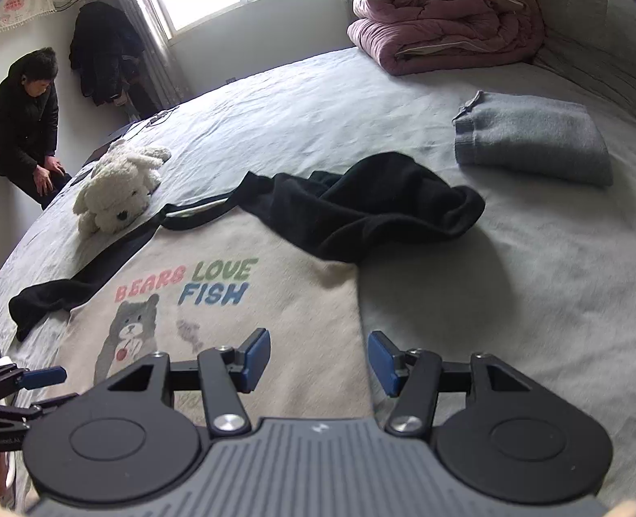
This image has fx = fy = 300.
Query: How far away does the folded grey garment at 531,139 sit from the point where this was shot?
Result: About 244 millimeters
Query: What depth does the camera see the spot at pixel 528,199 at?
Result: About 249 millimeters
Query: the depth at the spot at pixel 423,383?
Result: About 72 millimeters
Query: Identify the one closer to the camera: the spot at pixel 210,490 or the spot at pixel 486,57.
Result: The spot at pixel 210,490
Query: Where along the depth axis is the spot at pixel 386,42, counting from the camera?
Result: About 591 millimeters
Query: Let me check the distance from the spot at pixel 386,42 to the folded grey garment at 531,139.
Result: About 536 millimeters
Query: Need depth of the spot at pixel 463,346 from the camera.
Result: About 180 millimeters
